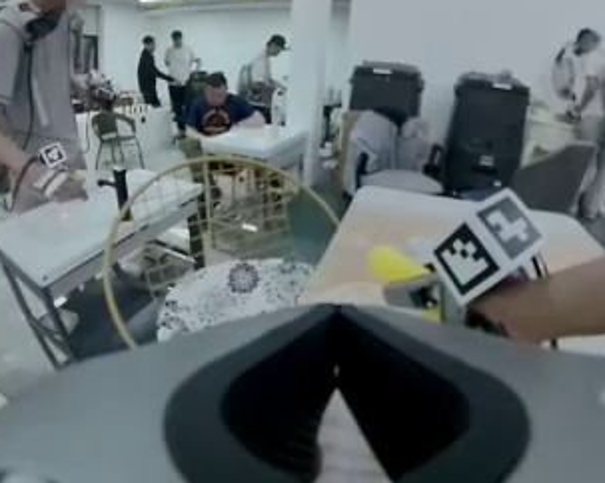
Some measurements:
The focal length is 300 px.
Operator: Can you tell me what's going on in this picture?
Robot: Several people are standing or sitting around a bright white room with tables and chairs, while in the foreground an arm with black-and-white square markers reaches over a table near a round gold-coloured wire frame.
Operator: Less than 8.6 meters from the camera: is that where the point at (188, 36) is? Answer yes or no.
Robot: yes
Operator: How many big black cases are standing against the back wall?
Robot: Two cases
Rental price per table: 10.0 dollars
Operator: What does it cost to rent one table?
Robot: Renting one table costs 10.0 dollars.
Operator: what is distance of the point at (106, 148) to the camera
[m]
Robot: 3.12 meters
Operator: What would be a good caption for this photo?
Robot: People at work in a bright room full of tables, seen from a gripper's camera.
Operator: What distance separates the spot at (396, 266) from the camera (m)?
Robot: 0.41 meters
